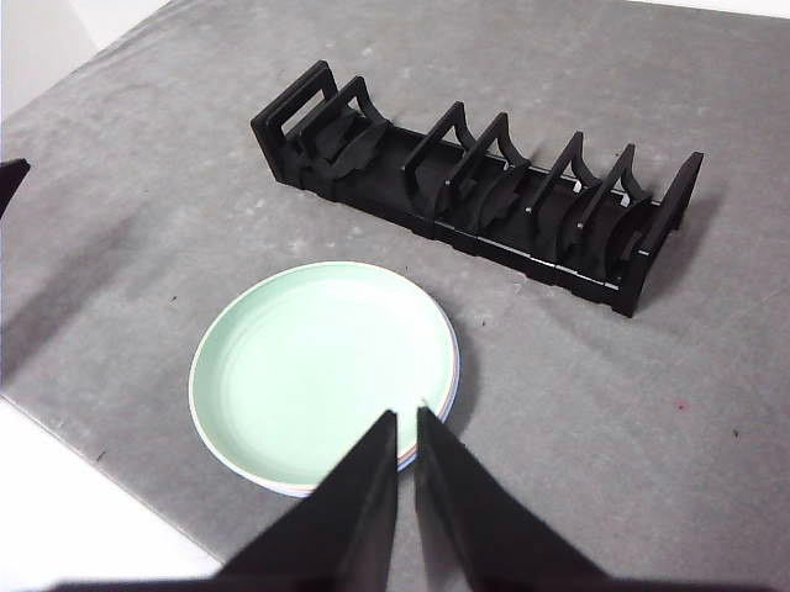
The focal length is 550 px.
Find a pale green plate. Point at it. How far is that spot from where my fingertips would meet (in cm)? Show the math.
Where the fingertips would meet: at (409, 427), depth: about 12.3 cm
Pale green plate: at (330, 344), depth: about 47.3 cm
Ahead = object depth - fingertip depth = 47.3 - 12.3 = 35.0 cm
Right of the fingertips: about -6.5 cm
Down from the fingertips: about 1.3 cm
Straight-line distance = sqrt(ahead^2 + right^2 + down^2) = sqrt(35.0^2 + (-6.5)^2 + 1.3^2) = 35.6 cm
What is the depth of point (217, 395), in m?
0.446
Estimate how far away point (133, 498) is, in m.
0.430
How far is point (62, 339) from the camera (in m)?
0.536
